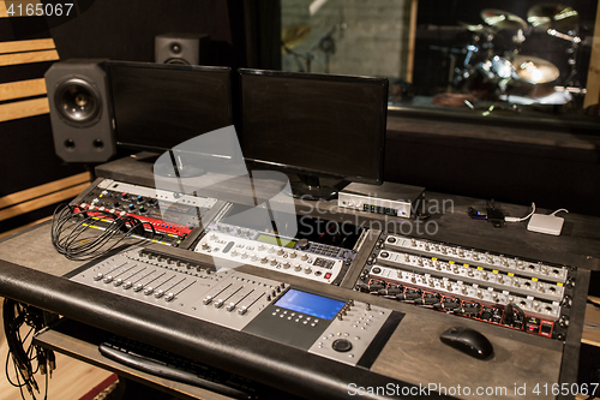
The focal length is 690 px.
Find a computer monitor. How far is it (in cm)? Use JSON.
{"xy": [315, 126], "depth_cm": 200.0}
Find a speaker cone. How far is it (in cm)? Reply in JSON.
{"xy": [77, 101], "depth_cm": 245.0}
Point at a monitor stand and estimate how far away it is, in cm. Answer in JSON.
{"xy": [178, 168], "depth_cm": 229.3}
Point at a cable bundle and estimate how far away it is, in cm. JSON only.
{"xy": [90, 243], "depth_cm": 200.7}
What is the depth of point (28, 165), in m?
2.770
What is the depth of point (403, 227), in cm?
192.1
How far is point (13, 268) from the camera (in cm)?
192.5
